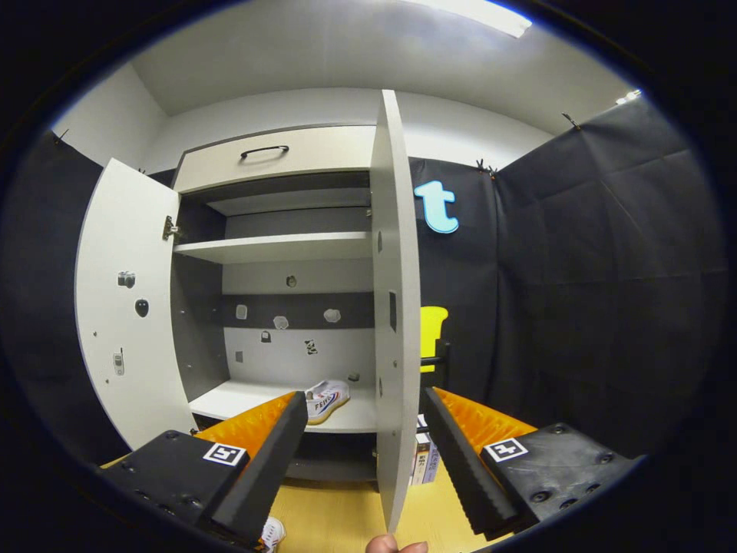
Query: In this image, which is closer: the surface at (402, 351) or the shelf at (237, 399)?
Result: surface at (402, 351)
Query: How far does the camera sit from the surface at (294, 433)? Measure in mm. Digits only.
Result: 103
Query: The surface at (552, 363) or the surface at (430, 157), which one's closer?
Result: surface at (552, 363)
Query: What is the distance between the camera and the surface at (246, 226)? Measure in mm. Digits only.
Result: 723
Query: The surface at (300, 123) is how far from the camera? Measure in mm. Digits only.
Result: 1095
